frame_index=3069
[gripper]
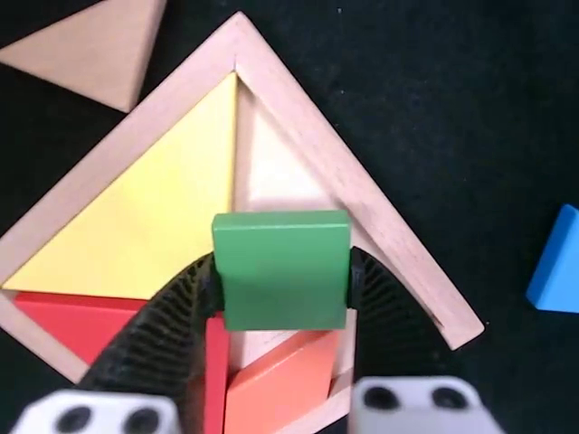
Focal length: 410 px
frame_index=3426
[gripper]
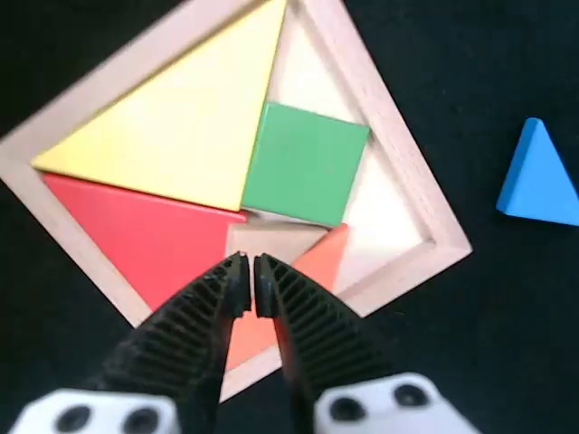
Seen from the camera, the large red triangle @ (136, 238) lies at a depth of 15 cm.
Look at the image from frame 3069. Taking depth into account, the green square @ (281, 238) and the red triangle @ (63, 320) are 8 cm apart.
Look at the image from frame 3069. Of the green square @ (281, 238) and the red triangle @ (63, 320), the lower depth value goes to the green square.
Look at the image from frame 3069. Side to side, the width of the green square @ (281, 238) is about 4 cm.
